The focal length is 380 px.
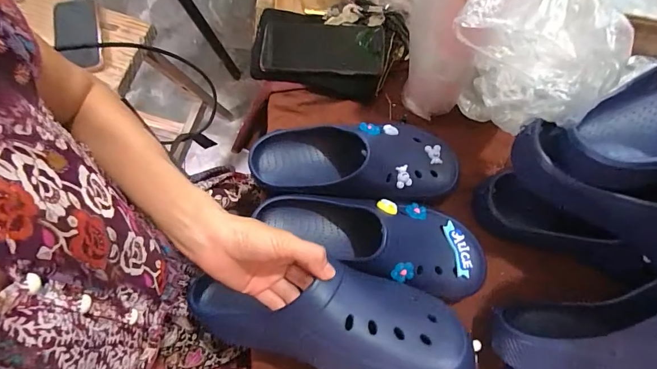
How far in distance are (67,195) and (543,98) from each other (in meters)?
0.39

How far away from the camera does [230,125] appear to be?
4.095 feet

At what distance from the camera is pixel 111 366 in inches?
11.51

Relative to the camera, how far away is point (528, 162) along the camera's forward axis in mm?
386

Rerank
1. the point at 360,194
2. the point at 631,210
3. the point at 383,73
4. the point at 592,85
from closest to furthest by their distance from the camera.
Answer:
1. the point at 592,85
2. the point at 631,210
3. the point at 360,194
4. the point at 383,73

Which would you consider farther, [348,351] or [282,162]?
[282,162]

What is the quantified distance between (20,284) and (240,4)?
1.52 metres

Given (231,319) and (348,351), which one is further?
(231,319)

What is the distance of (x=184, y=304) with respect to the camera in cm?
43.8

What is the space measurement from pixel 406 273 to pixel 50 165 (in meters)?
0.32

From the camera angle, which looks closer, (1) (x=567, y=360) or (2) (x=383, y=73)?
(1) (x=567, y=360)

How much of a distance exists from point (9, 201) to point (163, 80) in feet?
4.02

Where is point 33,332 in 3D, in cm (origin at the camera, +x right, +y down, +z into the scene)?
(-17.5, 8.8, 22.2)

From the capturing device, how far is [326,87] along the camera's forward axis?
53.6 cm

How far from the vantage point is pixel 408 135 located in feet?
1.58

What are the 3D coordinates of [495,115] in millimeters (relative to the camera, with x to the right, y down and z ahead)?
(165, -67, 373)

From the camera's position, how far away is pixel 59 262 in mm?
242

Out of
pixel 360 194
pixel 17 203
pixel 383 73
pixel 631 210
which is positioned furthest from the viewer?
pixel 383 73

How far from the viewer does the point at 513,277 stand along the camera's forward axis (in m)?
0.48

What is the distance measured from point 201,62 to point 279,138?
3.395 ft

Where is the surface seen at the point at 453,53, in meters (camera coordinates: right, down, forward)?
(0.142, -0.147, 0.431)

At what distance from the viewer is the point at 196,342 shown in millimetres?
451

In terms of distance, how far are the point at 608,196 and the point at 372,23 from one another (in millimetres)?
380
